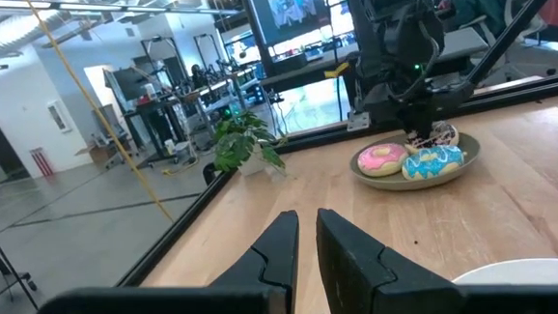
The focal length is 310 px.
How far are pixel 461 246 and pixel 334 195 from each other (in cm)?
21.2

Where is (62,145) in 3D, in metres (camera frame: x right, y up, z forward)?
(-3.500, 0.187, 4.960)

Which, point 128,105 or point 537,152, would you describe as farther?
point 128,105

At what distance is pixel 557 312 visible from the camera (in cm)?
3.5

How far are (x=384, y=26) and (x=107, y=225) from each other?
3.06 m

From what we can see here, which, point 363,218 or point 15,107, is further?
point 15,107

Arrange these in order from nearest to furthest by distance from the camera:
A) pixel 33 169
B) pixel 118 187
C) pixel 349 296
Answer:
pixel 349 296 < pixel 118 187 < pixel 33 169

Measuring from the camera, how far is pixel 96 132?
5.04 m

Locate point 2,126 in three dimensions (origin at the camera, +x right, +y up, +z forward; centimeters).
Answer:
(-430.8, 48.1, 476.5)

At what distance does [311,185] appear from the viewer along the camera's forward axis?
22.47 inches

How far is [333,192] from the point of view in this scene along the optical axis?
1.684 feet

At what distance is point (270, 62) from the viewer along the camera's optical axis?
1.24 m

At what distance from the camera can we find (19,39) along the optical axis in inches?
178.44

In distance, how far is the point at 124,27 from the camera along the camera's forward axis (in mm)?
4617

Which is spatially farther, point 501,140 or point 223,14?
point 223,14

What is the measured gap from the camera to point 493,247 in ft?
0.99

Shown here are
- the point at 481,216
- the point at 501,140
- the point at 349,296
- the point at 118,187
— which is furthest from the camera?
the point at 118,187

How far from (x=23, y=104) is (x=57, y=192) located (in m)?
1.71

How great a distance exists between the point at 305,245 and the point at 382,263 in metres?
0.35

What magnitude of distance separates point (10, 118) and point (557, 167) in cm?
631.1

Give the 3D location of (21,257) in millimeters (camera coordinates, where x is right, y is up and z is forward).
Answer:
(-2333, -911, 2756)

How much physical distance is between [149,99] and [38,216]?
1.97 meters

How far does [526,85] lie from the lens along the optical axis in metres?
0.64
